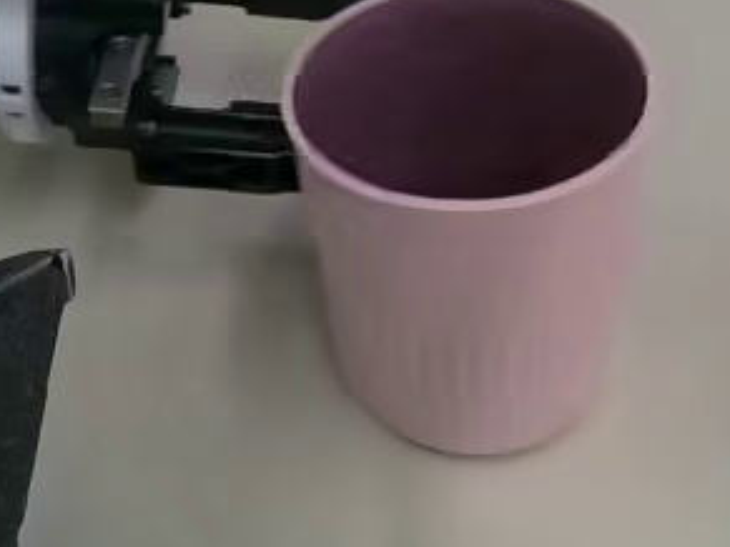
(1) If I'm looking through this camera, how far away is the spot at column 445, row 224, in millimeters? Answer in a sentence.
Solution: The spot at column 445, row 224 lies at roughly 198 millimeters from the camera.
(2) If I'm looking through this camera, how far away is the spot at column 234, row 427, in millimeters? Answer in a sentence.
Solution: The spot at column 234, row 427 lies at roughly 271 millimeters from the camera.
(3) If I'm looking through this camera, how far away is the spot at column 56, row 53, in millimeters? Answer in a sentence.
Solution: The spot at column 56, row 53 lies at roughly 260 millimeters from the camera.
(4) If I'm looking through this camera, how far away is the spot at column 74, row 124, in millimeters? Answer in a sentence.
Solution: The spot at column 74, row 124 lies at roughly 269 millimeters from the camera.
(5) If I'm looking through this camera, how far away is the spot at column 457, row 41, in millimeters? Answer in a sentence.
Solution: The spot at column 457, row 41 lies at roughly 241 millimeters from the camera.
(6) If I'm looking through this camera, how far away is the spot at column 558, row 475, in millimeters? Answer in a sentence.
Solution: The spot at column 558, row 475 lies at roughly 256 millimeters from the camera.
